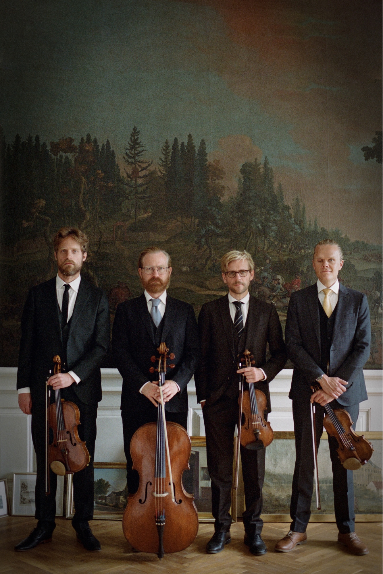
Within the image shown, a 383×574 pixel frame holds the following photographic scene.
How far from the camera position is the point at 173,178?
391 centimetres

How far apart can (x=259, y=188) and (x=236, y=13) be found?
1432 mm

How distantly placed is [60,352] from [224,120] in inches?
88.0

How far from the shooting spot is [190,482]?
3568mm

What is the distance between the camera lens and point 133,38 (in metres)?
3.97

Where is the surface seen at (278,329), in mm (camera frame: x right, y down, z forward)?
(536, 263, 3068)

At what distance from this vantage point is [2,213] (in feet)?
12.9

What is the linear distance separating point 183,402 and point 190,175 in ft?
6.05

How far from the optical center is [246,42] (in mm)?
3994

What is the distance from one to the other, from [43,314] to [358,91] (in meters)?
2.99

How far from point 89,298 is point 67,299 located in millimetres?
134

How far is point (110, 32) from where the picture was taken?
397 centimetres

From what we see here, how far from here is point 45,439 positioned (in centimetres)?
291

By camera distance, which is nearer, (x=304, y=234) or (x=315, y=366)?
(x=315, y=366)

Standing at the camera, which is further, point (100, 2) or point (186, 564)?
point (100, 2)

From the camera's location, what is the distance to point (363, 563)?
9.28 feet

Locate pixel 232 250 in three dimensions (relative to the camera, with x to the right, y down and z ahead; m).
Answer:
(0.32, -0.29, 3.90)

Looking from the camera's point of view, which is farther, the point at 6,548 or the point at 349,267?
the point at 349,267

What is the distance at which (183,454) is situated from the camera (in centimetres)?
264

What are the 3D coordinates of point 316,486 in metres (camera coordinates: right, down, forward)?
(0.87, 1.39, 3.46)

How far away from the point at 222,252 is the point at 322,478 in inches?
73.1
